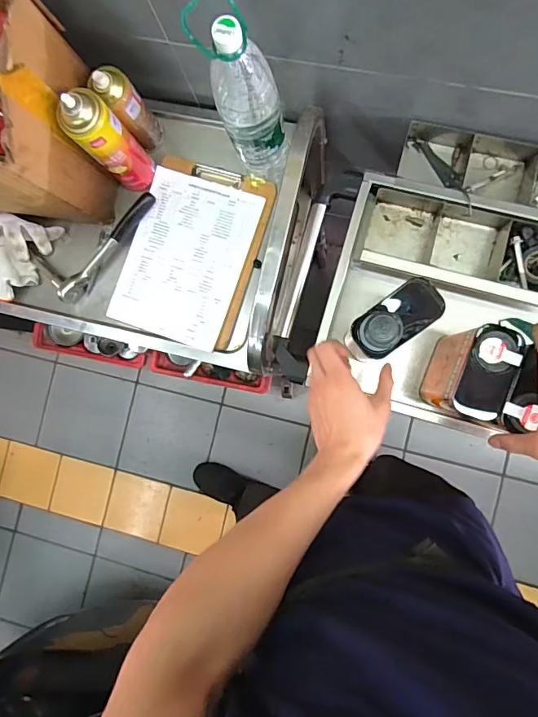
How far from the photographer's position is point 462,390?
0.58m

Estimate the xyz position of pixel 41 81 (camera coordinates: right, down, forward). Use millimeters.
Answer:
(-308, -376, 627)

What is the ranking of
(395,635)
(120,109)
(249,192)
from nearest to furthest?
(395,635)
(120,109)
(249,192)

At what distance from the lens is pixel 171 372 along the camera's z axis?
1348mm

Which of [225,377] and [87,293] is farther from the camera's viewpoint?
[225,377]

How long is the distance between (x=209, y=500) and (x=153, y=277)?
3.038ft

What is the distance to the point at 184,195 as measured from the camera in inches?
32.98

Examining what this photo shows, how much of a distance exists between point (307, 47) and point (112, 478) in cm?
142.6

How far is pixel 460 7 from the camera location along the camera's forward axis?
0.57m

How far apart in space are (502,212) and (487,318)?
165 mm

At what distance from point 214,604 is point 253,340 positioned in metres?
0.39

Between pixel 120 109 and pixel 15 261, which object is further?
pixel 15 261

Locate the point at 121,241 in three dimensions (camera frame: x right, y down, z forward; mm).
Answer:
(-272, -215, 849)

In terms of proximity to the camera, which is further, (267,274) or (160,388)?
(160,388)

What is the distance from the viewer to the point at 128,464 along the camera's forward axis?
162.3cm

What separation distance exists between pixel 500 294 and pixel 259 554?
0.52 meters

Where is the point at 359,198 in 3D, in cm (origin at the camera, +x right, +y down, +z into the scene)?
(14.1, -25.1, 72.4)

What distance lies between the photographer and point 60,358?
1657mm

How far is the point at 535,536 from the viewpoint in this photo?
1431 millimetres

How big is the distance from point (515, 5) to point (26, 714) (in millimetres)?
1762

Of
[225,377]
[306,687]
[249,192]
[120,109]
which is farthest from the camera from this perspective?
[225,377]

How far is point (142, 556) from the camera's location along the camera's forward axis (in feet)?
5.18

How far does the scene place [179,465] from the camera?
5.179 feet
